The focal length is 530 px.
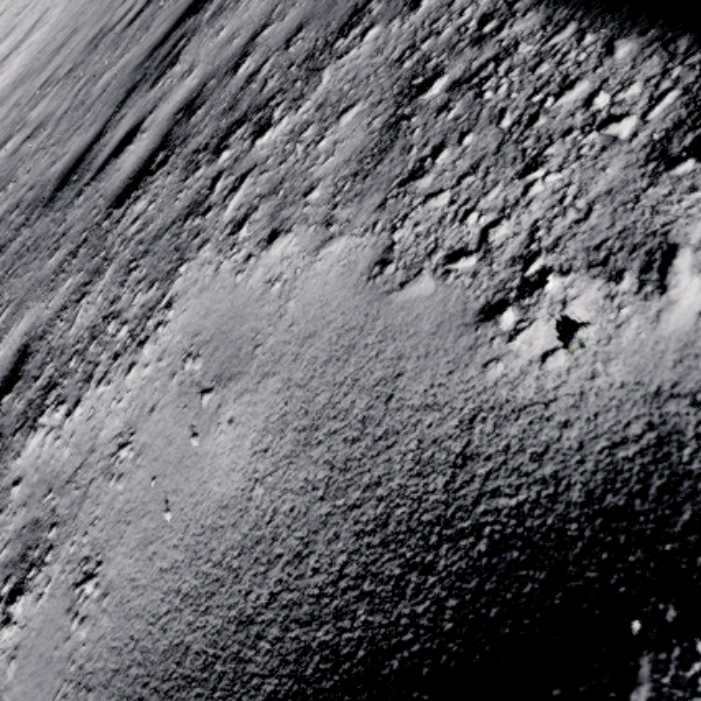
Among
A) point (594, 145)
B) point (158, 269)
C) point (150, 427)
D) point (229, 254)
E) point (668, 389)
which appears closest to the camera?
point (668, 389)

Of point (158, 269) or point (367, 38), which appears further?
point (158, 269)

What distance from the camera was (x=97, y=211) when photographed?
3.39m

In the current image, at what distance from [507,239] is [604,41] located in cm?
50

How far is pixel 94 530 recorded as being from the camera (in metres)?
1.58

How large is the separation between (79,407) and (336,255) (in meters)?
1.29

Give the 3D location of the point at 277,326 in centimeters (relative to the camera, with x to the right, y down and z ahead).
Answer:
(-19, -6, 139)

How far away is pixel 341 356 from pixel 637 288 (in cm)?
61

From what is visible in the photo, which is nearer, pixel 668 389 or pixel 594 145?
pixel 668 389

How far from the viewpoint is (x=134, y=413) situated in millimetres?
1731

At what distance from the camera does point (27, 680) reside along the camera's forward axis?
1.47m

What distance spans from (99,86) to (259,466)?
266 inches

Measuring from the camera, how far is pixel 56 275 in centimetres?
324

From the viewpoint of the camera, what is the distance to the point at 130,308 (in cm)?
215

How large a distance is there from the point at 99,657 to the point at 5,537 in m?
0.94

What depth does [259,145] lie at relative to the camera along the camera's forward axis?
6.89 ft

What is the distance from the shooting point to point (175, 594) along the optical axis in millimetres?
1208

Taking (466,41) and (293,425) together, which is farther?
(466,41)

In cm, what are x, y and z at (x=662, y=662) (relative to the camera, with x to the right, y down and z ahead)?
(35, 35, 58)

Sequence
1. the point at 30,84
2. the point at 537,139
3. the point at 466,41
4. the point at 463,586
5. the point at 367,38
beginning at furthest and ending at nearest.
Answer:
the point at 30,84 → the point at 367,38 → the point at 466,41 → the point at 537,139 → the point at 463,586

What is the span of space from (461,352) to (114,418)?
133 cm

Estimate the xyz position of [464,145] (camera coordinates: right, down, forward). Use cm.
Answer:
(27, -48, 121)

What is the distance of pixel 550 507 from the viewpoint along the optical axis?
728 mm
